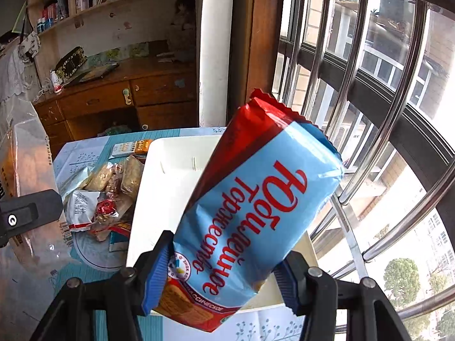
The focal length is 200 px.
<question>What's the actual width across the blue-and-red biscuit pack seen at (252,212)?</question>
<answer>approximately 5.4 centimetres</answer>
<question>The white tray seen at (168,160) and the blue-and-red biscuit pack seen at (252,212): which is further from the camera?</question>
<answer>the white tray</answer>
